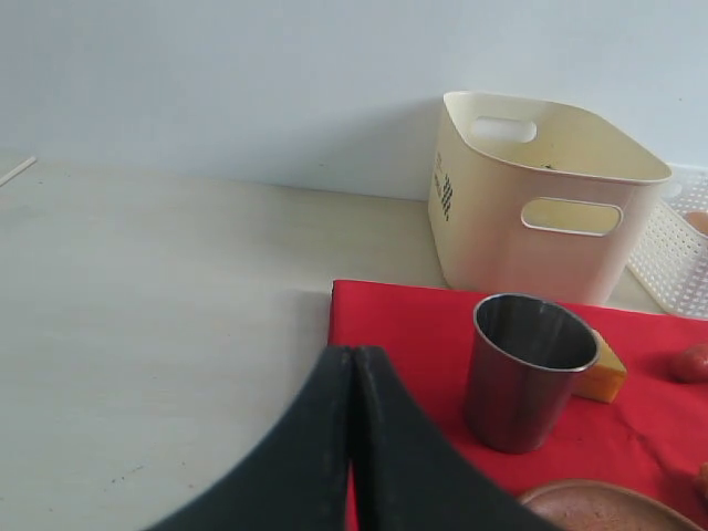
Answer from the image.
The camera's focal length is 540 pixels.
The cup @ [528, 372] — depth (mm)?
about 311 mm
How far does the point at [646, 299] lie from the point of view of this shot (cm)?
about 55.8 cm
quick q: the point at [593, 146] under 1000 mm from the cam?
yes
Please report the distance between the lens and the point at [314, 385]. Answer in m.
about 0.096 m
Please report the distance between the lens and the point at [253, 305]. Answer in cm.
about 47.8 cm
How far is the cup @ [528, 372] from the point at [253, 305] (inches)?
about 9.9 in
